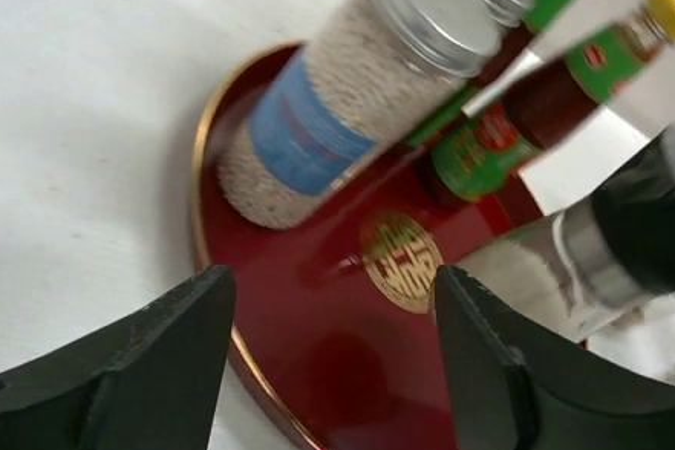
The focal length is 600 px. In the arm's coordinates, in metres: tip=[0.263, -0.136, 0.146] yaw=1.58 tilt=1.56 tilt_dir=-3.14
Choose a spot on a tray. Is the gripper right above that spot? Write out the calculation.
Tray: at (334, 349)
Where the gripper would land: (129, 423)
Gap right in the picture: about 0.094 m
Gap up in the picture: about 0.056 m
Picture right, in the arm's axes = (cos(yaw), sin(yaw)) = (cos(1.58), sin(1.58)) = (-0.009, 1.000)
Picture up, in the arm's axes = (-sin(yaw), cos(yaw)) = (-1.000, -0.009)
Move = gap right * picture right + gap up * picture up = 0.094 * (-0.009, 1.000) + 0.056 * (-1.000, -0.009) = (-0.057, 0.093) m
Goal = tip + move = (0.263, -0.136) + (-0.057, 0.093) = (0.206, -0.043) m
Length of the move = sqrt((-0.057)^2 + 0.093^2) = 0.109 m
Lined up (within 0.02 m)? 0.109 >= 0.02, so no
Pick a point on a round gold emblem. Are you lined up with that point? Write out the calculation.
Round gold emblem: at (401, 256)
Where the gripper would land: (129, 423)
Gap right in the picture: about 0.141 m
Gap up in the picture: about 0.132 m
Picture right, in the arm's axes = (cos(yaw), sin(yaw)) = (cos(1.58), sin(1.58)) = (-0.009, 1.000)
Picture up, in the arm's axes = (-sin(yaw), cos(yaw)) = (-1.000, -0.009)
Move = gap right * picture right + gap up * picture up = 0.141 * (-0.009, 1.000) + 0.132 * (-1.000, -0.009) = (-0.133, 0.140) m
Goal = tip + move = (0.263, -0.136) + (-0.133, 0.140) = (0.130, 0.004) m
Length of the move = sqrt((-0.133)^2 + 0.140^2) = 0.193 m
Lined up (within 0.02 m)? 0.193 >= 0.02, so no
